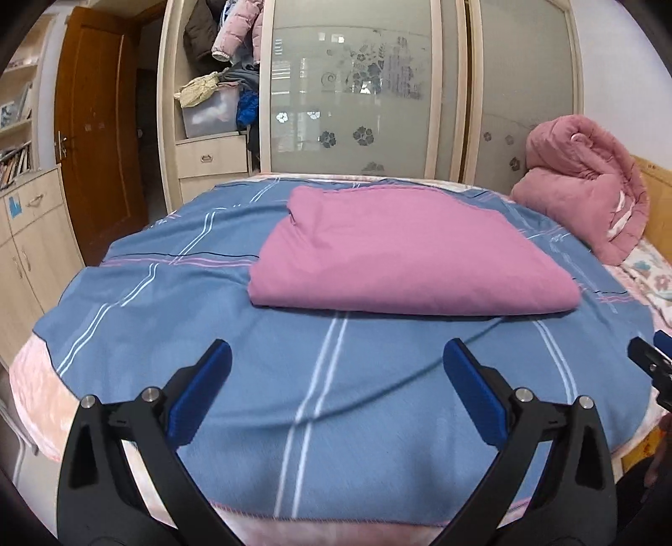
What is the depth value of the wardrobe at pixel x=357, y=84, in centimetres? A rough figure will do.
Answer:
About 95 centimetres.
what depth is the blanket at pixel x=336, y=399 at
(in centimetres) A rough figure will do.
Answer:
About 20 centimetres.
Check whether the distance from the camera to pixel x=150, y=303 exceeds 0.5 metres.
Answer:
No.
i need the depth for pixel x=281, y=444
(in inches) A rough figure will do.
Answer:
About 7 inches.
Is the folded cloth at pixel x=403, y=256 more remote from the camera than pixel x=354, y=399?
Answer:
Yes.
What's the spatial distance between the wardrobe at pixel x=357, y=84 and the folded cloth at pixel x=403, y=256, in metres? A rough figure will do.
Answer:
About 1.03 metres.
